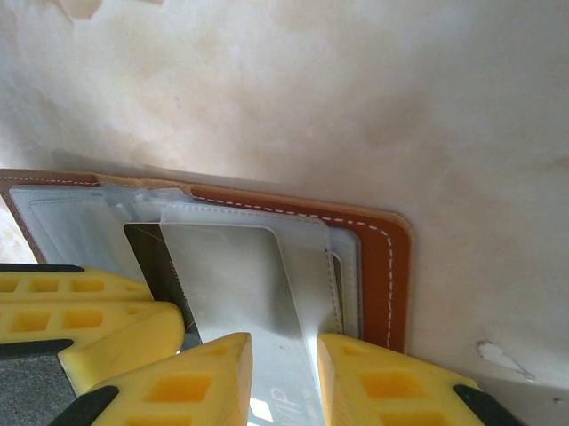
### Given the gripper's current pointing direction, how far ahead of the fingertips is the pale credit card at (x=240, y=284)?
0.010 metres

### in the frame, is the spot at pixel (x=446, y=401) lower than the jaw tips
yes

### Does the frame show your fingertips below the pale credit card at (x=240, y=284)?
yes

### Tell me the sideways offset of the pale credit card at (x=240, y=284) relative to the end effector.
left 0.013 metres

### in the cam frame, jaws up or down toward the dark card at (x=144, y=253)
up

